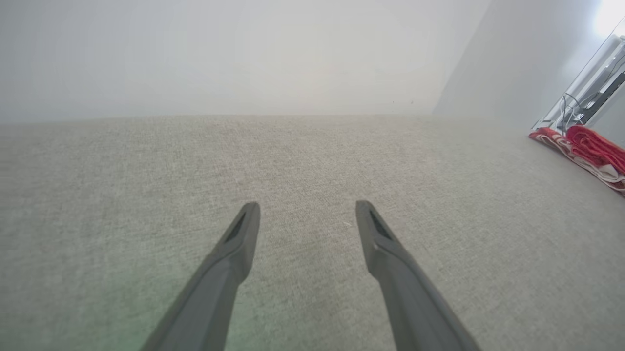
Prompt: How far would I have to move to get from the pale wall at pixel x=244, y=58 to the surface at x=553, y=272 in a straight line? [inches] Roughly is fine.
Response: Approx. 16 in.

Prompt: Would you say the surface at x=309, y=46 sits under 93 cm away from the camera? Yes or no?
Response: Yes.

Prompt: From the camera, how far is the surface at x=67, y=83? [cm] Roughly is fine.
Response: Approx. 28 cm.

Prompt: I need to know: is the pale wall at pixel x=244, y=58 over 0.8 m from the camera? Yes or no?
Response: No.

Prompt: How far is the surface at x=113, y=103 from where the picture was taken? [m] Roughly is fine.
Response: Approx. 0.32 m.

